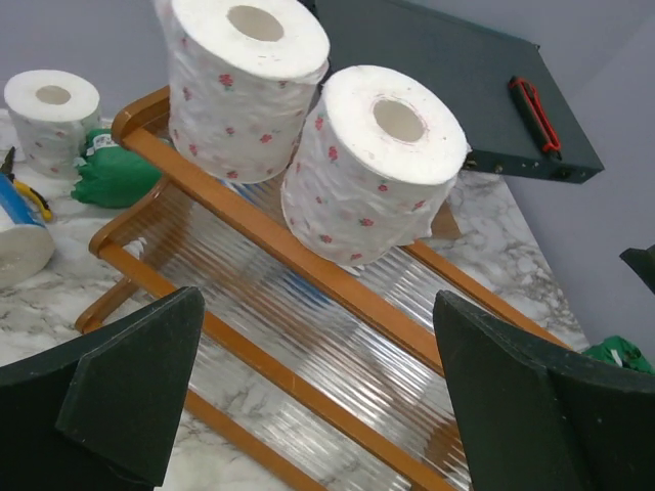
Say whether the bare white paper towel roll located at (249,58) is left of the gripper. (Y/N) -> Y
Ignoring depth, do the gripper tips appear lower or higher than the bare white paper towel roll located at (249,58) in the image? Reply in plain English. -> The gripper tips are lower in the image.
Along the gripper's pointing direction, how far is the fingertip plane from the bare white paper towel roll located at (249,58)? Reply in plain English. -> Depth-wise, along the approach, the bare white paper towel roll located at (249,58) lies in front of the fingers by 176 mm.
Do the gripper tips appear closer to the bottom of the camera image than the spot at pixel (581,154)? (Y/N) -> Y.
